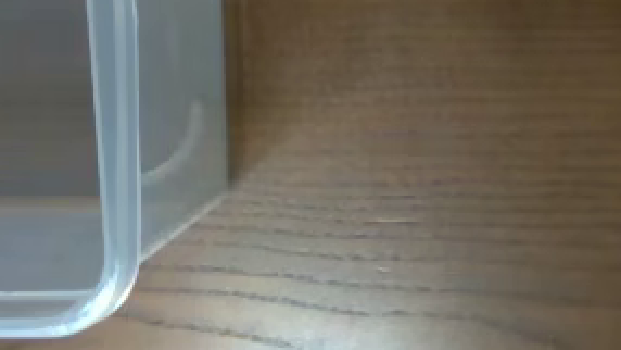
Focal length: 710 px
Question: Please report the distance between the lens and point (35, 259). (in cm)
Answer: 27.3 centimeters

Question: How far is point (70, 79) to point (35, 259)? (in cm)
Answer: 6.6 centimeters

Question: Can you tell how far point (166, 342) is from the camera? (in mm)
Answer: 267 millimeters

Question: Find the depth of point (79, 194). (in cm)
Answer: 26.5 centimeters

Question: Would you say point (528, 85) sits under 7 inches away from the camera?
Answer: Nope

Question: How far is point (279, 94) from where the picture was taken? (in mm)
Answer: 245 millimeters

